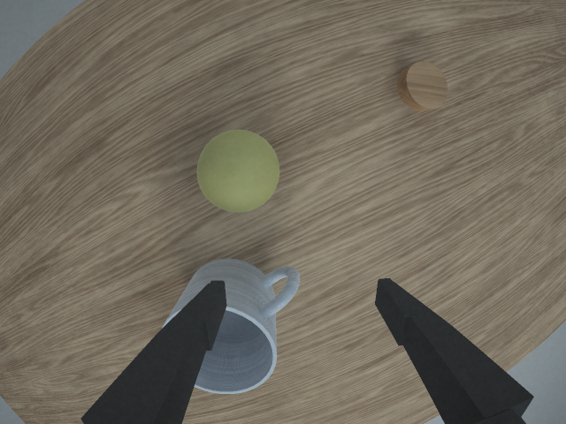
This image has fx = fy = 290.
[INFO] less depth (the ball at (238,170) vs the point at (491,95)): The ball at (238,170)
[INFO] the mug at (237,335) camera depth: 28.8 centimetres
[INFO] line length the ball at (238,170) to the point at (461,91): 25.2 centimetres
